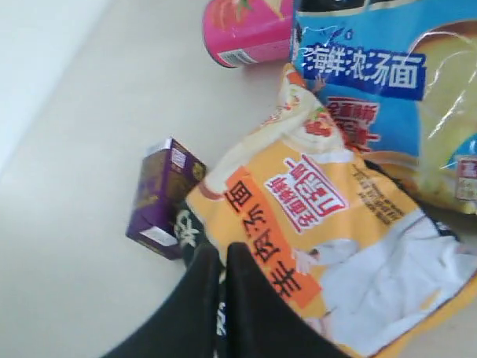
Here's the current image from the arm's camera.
The side-to-side move that centers the gripper on the purple carton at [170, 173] is 4 cm left.
Seen from the camera, the purple carton lies at a depth of 31 cm.
